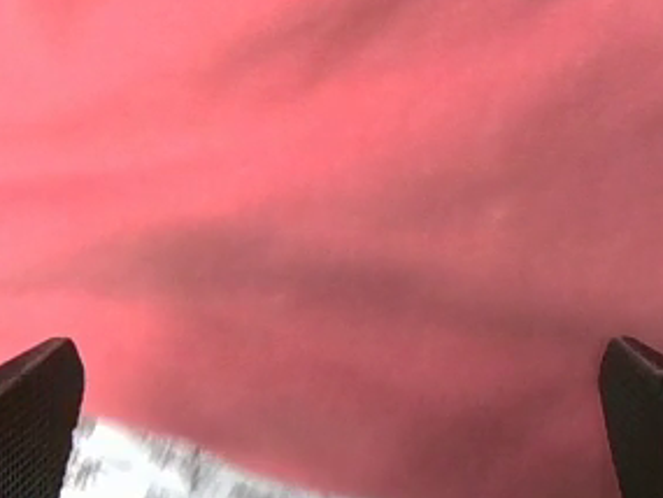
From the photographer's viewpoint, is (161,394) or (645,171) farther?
(161,394)

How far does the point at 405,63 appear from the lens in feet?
0.52

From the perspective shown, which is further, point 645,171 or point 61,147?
point 61,147

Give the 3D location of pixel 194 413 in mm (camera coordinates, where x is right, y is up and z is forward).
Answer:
(-29, -35, 194)

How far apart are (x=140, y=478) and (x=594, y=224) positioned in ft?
0.38

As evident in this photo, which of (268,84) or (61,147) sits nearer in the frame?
(268,84)

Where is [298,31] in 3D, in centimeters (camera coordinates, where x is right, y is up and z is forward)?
(-0.6, 3.9, 16.4)

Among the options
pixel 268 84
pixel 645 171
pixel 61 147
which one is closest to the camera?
pixel 645 171

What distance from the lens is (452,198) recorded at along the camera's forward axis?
16.0 cm

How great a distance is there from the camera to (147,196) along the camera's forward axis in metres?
0.19

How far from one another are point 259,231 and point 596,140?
66 mm

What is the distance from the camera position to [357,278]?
0.17 metres

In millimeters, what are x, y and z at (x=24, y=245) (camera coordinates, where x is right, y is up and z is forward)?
(-68, 1, 202)

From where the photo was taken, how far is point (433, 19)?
6.03 inches

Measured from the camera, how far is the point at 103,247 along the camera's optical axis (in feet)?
0.64

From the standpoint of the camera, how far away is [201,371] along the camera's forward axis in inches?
7.52

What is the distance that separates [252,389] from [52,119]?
0.07m

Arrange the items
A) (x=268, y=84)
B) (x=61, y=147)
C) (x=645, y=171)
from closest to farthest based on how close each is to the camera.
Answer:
(x=645, y=171) < (x=268, y=84) < (x=61, y=147)

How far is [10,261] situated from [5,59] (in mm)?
45

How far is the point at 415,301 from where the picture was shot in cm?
16.7

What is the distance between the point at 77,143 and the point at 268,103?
0.05 m

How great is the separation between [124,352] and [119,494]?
1.40 inches

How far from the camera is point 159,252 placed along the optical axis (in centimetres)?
18.8
